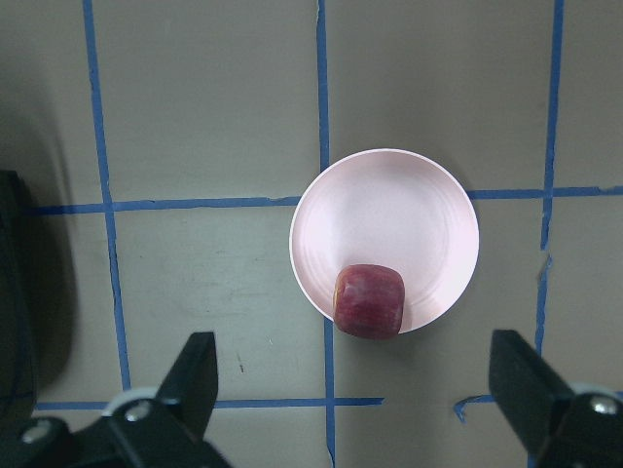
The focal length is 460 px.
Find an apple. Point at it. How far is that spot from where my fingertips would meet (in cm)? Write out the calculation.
Where the fingertips would meet: at (352, 342), depth ≈ 15.9 cm
Apple: at (368, 296), depth ≈ 43.4 cm
Ahead = object depth - fingertip depth = 43.4 - 15.9 = 27.5 cm
Right of the fingertips ≈ 3.5 cm
Down from the fingertips ≈ 2.3 cm
Straight-line distance = √(ahead² + right² + down²) = √(27.5² + 3.5² + 2.3²) = 27.8 cm
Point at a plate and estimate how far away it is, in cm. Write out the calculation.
Location: (385, 207)
Edges: (292, 220), (477, 256)
Span in the image = √((477 - 292)² + (256 - 220)²) = 188 px
Physical span ≈ 19.6 cm
Depth = focal length · physical span / span in the image = 460 · 19.6 / 188 = 48.0 cm
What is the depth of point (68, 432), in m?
0.099
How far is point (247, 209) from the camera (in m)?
0.493
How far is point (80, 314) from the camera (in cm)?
51.6
